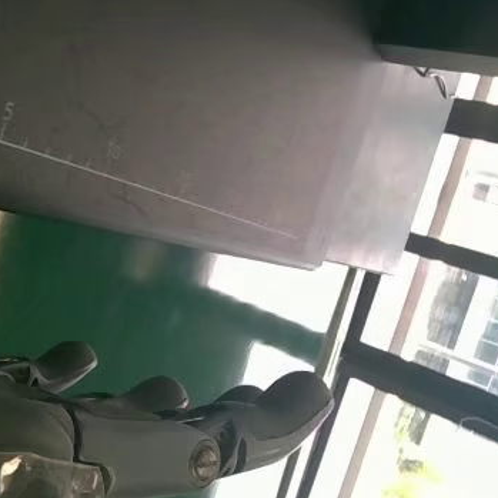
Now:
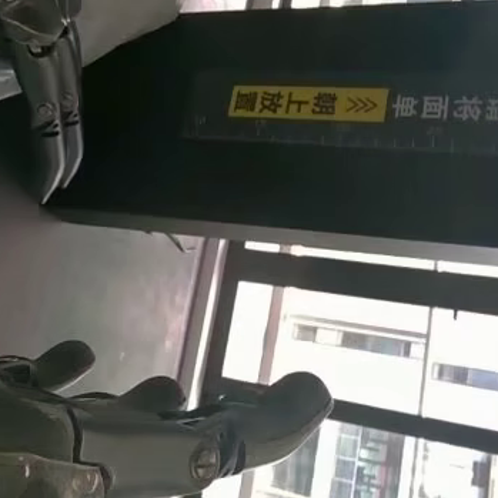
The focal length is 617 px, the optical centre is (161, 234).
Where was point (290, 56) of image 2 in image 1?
out of view
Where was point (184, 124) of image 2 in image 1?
out of view
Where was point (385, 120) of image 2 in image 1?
out of view
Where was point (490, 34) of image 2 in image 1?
out of view
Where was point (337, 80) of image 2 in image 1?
out of view
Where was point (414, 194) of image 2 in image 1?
out of view
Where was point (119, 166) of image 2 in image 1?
out of view
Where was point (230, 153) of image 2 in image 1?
out of view
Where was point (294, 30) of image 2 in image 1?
out of view
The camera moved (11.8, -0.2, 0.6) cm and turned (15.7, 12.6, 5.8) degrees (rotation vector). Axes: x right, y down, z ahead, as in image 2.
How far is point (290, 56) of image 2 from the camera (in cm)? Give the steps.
Same point in image 1: out of view, so can't triangulate
Depth by eye ≈ 39.2 cm
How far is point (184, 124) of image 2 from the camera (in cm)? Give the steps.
Same point in image 1: out of view, so can't triangulate
Depth by eye ≈ 40.6 cm
